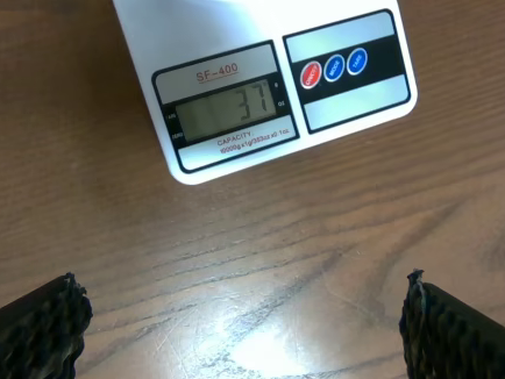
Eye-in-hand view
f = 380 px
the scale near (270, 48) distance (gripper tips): 148 millimetres
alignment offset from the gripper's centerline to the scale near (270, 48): right by 12 millimetres / up by 42 millimetres
